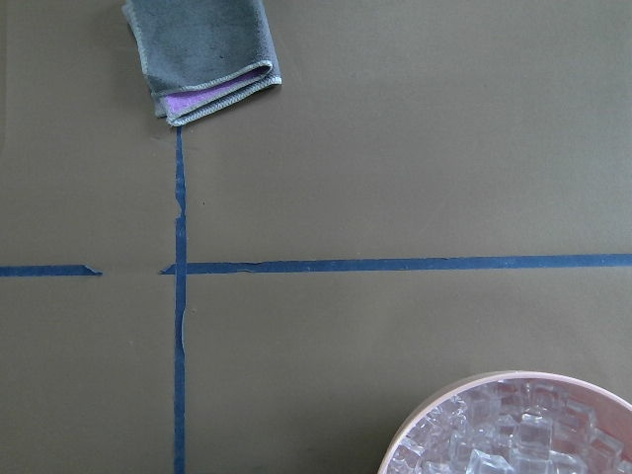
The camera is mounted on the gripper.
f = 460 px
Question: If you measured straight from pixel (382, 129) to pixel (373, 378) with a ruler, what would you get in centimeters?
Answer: 21.3

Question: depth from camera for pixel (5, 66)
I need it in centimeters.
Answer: 43.7

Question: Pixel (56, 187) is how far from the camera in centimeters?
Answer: 42.4

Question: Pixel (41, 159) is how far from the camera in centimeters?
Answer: 42.7

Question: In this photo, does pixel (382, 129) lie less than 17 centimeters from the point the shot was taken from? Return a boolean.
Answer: false

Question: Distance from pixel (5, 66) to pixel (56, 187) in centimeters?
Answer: 13.2

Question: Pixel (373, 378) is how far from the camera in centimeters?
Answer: 38.5

